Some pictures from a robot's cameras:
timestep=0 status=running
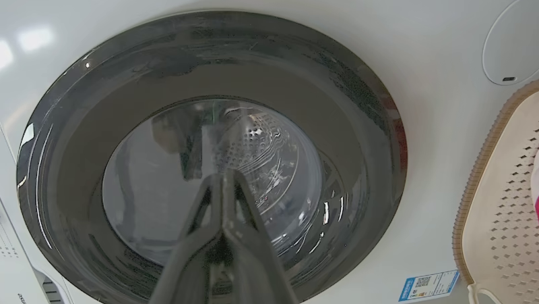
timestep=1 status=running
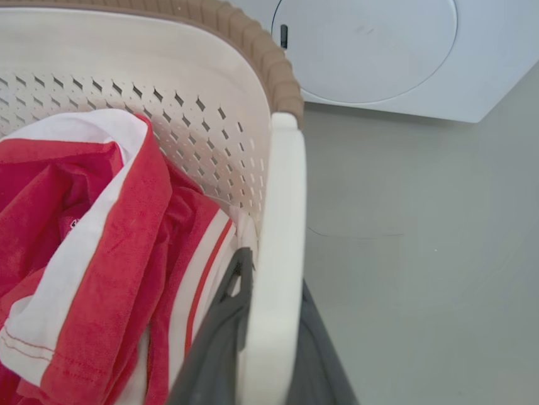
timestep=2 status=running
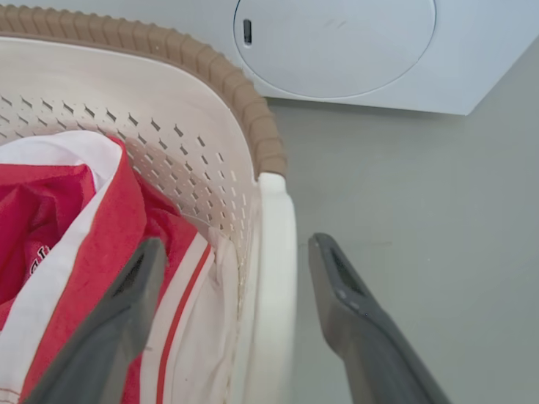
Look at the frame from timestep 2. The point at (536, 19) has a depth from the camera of 0.204 m.
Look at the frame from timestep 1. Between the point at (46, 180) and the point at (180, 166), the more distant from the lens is the point at (180, 166).
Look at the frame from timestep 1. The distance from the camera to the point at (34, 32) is 0.141 m.
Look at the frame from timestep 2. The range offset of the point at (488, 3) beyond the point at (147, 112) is 0.032 m.
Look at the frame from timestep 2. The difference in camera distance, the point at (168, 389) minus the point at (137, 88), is 0.034 m.
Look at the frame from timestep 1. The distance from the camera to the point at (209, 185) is 0.204 m.
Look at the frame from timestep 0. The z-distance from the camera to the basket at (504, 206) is 0.497 m.
